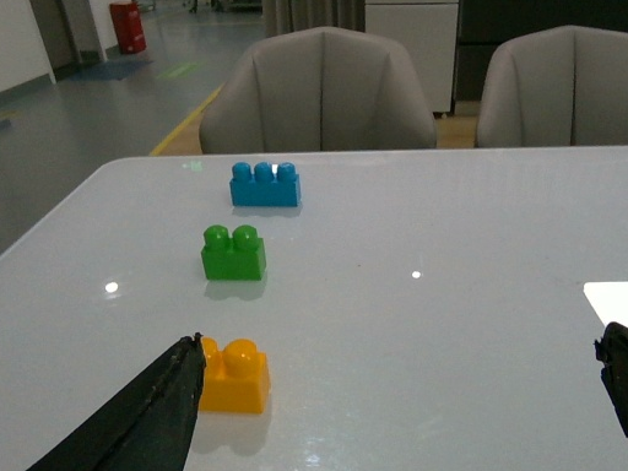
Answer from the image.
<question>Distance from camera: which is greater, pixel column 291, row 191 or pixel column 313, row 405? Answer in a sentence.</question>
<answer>Comparing pixel column 313, row 405 and pixel column 291, row 191, the more distant object is pixel column 291, row 191.</answer>
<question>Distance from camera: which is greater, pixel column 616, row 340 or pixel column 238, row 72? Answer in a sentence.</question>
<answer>Comparing pixel column 238, row 72 and pixel column 616, row 340, the more distant object is pixel column 238, row 72.</answer>
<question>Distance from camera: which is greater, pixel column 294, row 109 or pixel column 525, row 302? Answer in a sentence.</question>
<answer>Comparing pixel column 525, row 302 and pixel column 294, row 109, the more distant object is pixel column 294, row 109.</answer>
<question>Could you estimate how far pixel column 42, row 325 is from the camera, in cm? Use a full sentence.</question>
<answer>The camera's distance to pixel column 42, row 325 comes out to 52.1 cm.</answer>
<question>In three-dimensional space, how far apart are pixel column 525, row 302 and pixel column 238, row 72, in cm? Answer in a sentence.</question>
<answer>The real-world distance between pixel column 525, row 302 and pixel column 238, row 72 is approximately 75.4 cm.</answer>
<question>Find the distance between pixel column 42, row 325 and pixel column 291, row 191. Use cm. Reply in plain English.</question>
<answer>Straight-line distance, pixel column 42, row 325 to pixel column 291, row 191: 33.8 cm.</answer>
